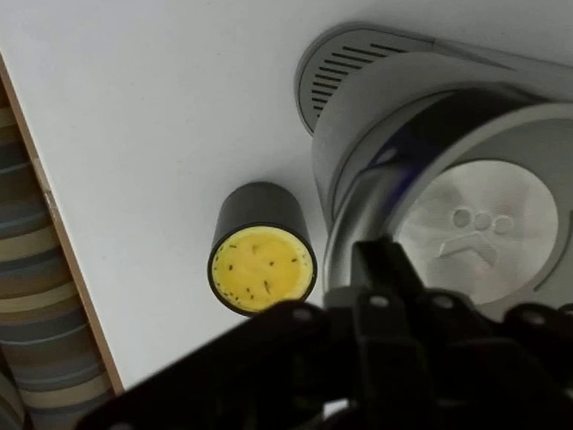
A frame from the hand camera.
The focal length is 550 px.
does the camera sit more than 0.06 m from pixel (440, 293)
Yep.

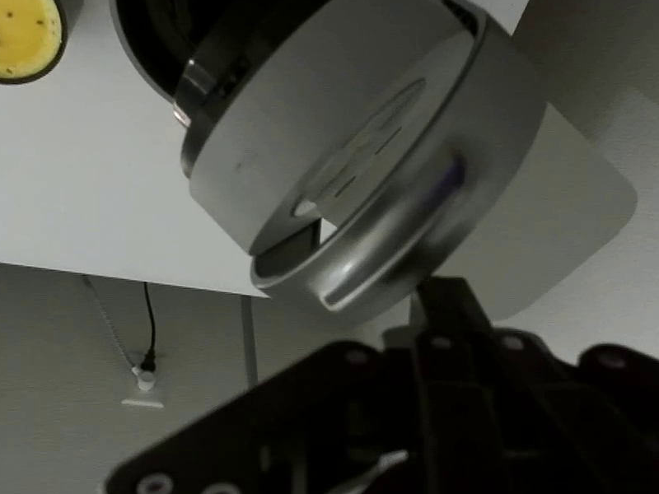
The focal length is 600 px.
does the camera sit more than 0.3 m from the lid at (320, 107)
Nope.

